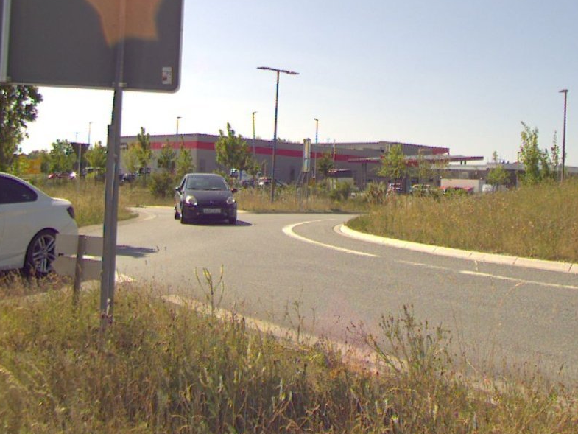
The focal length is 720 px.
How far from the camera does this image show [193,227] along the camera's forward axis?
17494 mm

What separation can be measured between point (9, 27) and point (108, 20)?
709 millimetres

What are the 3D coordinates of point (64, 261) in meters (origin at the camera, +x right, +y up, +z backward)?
(-1.77, -0.33, -5.67)

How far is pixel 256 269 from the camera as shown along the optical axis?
10240 millimetres

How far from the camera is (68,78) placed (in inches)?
205

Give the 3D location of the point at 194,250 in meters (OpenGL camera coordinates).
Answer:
(-1.63, -0.54, -12.37)

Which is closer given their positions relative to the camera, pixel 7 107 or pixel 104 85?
pixel 104 85

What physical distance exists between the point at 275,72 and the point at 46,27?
105 ft

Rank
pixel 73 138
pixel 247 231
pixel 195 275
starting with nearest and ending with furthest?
pixel 195 275, pixel 247 231, pixel 73 138

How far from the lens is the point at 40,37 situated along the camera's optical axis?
16.7ft

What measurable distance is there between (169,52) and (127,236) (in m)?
10.2

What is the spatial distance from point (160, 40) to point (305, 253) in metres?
7.50

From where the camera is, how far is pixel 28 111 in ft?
53.7

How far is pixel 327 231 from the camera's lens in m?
17.0

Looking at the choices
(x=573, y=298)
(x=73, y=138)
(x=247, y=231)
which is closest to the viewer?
(x=573, y=298)

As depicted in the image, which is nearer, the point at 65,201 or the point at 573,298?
the point at 573,298

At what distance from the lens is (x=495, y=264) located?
11.5 metres

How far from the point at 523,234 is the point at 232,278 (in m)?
6.46

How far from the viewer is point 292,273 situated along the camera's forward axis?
987 cm

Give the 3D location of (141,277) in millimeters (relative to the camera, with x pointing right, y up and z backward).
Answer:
(-1908, -740, -9352)

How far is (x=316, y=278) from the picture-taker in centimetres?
962

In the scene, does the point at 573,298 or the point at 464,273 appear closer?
the point at 573,298

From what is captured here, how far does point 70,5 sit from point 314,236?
10813 millimetres
